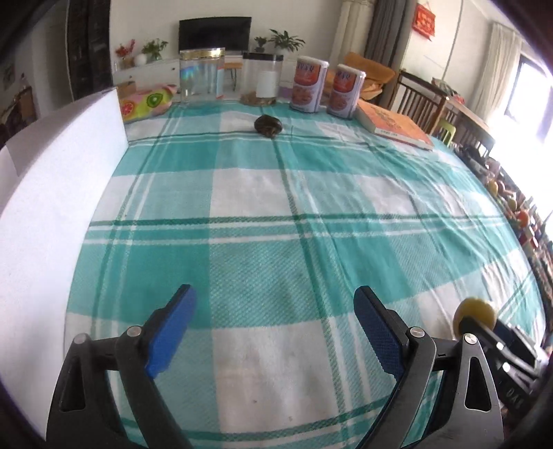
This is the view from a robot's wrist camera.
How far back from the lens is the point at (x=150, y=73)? about 173.7 cm
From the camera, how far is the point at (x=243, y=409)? about 9.7 cm
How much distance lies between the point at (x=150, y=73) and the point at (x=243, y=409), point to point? about 296.2 cm
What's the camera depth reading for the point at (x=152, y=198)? about 19.6 cm
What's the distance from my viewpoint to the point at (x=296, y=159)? about 26.9 cm
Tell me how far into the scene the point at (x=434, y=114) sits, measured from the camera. about 127.4 cm
